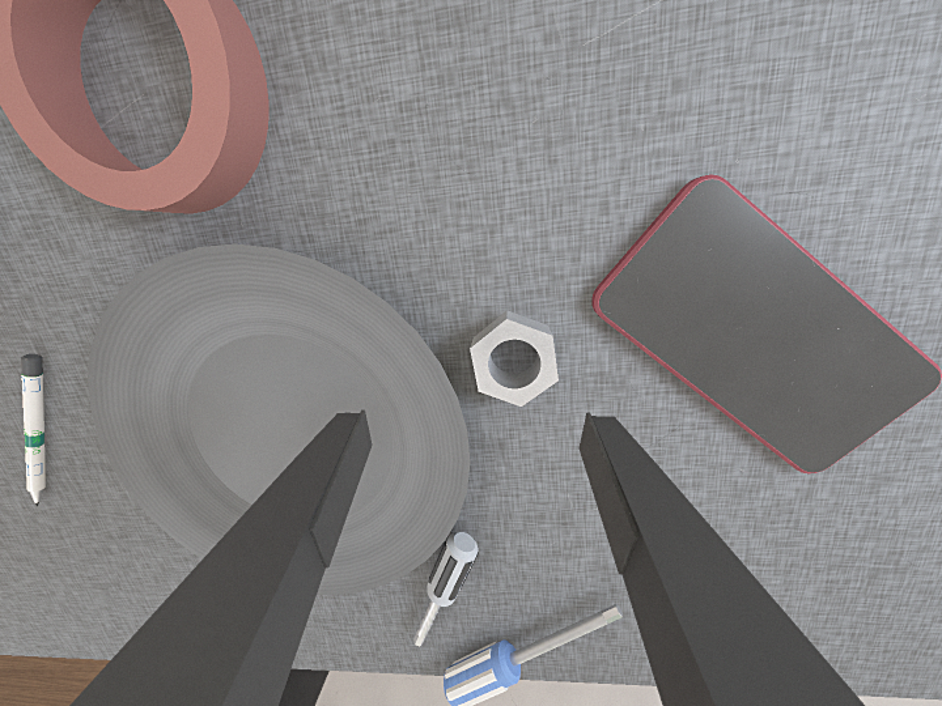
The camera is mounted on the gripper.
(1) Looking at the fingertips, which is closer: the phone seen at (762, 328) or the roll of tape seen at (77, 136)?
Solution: the phone
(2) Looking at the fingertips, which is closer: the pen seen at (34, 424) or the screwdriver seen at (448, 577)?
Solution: the screwdriver
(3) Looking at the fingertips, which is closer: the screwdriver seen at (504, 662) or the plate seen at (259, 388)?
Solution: the plate
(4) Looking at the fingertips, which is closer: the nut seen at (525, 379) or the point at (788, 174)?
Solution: the nut seen at (525, 379)
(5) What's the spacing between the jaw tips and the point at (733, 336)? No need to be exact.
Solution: 139 millimeters
